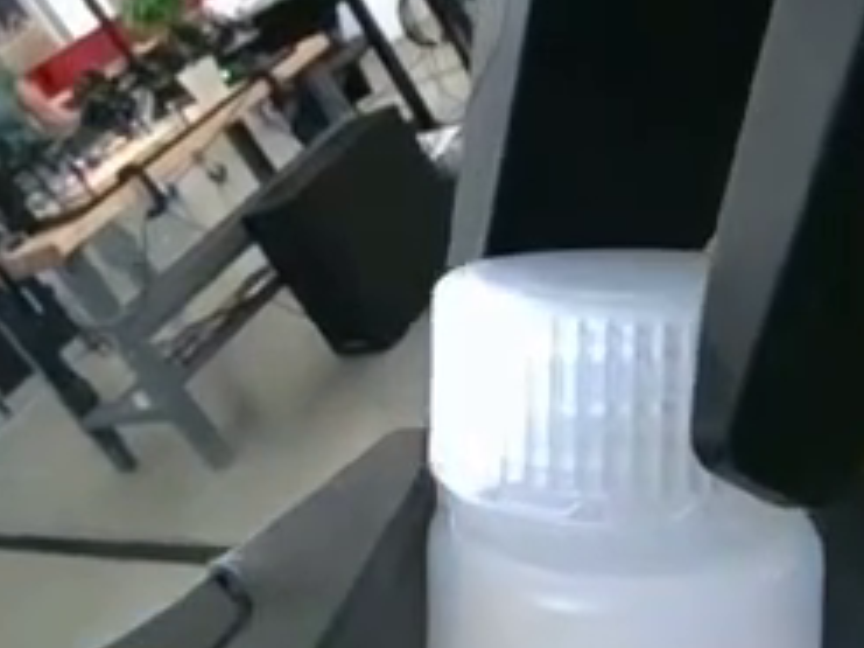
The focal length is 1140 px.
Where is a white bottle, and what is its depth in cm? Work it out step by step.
Location: (627, 583)
Opposite edges: (432, 581), (820, 581)
Size in the image = 820 - 432 = 388 px
Physical size ≈ 3.1 cm
Depth = focal length * physical size / size in the image = 1140 * 3.1 / 388 = 9.1 cm
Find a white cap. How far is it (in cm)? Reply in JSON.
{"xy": [564, 334], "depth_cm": 8.5}
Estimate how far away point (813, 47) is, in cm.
7.4
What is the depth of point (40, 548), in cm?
368.4
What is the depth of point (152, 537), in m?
3.31
